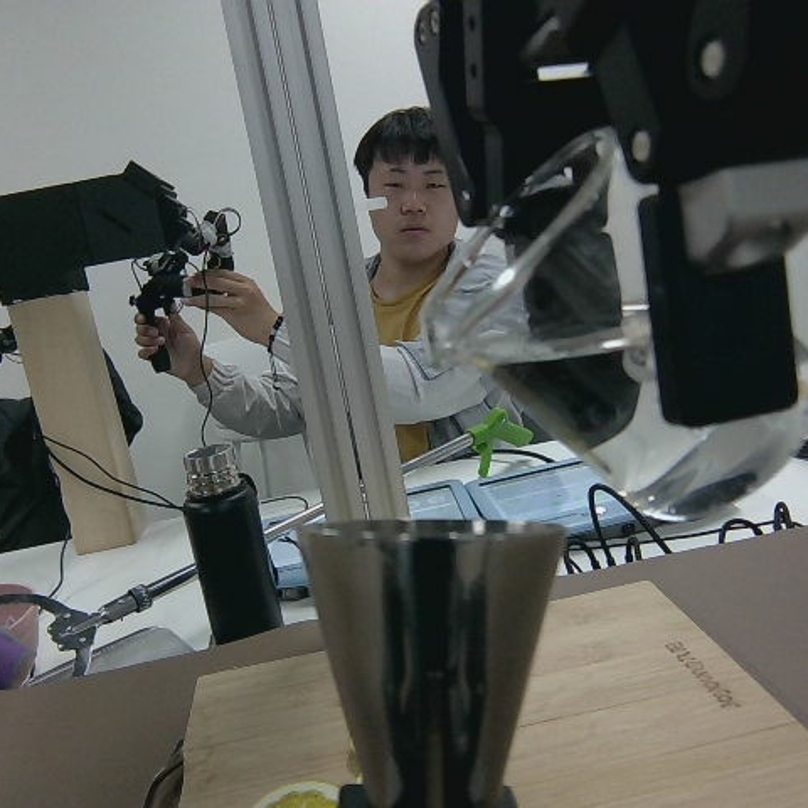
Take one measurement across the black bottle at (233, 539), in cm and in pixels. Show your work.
Physical span ≈ 6.6 cm
Edges: (192, 549), (261, 534)
Span in pixels = sqrt((261 - 192)^2 + (549 - 534)^2) = 71 px
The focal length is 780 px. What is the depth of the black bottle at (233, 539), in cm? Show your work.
Distance from the camera = focal length * physical span / span in pixels = 780 * 6.6 / 71 = 72.5 cm
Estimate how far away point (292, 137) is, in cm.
52.5
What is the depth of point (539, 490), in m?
1.034
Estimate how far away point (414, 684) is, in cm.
11.6
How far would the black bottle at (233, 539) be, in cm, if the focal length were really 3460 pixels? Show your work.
Distance from the camera = focal length * physical span / span in pixels = 3460 * 6.6 / 71 = 321.6 cm
